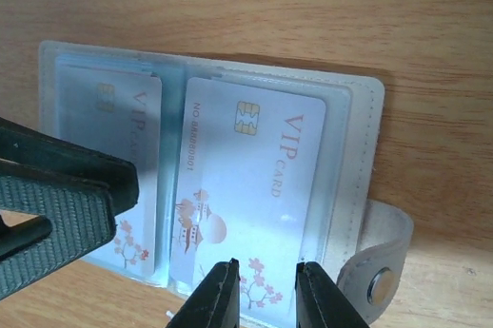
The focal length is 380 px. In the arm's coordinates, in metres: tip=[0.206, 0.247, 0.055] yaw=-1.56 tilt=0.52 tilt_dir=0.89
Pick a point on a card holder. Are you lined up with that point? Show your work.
Card holder: at (357, 237)
Going straight down, the gripper lands at: (312, 232)
Offset right in the image ≈ 0.015 m
Offset up in the image ≈ 0.000 m
Image right, in the arm's axes = (cos(yaw), sin(yaw)) = (cos(-1.56), sin(-1.56)) = (0.011, -1.000)
Image up, in the arm's axes = (-sin(yaw), cos(yaw)) = (1.000, 0.011)
Move = offset right · image right + offset up · image up = 0.015 · (0.011, -1.000) + 0.000 · (1.000, 0.011) = (0.000, -0.015) m
New position = tip + move = (0.206, 0.247) + (0.000, -0.015) = (0.206, 0.232) m
Length of the move = √(0.000² + (-0.015)²) = 0.015 m
Lined up (within 0.02 m)? 0.015 < 0.02, so yes
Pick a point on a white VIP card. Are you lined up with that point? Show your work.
White VIP card: at (251, 138)
Going straight down, the gripper lands at: (312, 232)
Offset right in the image ≈ -0.024 m
Offset up in the image ≈ 0.032 m
Image right, in the arm's axes = (cos(yaw), sin(yaw)) = (cos(-1.56), sin(-1.56)) = (0.011, -1.000)
Image up, in the arm's axes = (-sin(yaw), cos(yaw)) = (1.000, 0.011)
Move = offset right · image right + offset up · image up = -0.024 · (0.011, -1.000) + 0.032 · (1.000, 0.011) = (0.032, 0.024) m
New position = tip + move = (0.206, 0.247) + (0.032, 0.024) = (0.238, 0.271) m
Length of the move = √(0.032² + 0.024²) = 0.040 m
Lined up (within 0.02 m)? 0.040 ≥ 0.02, so no
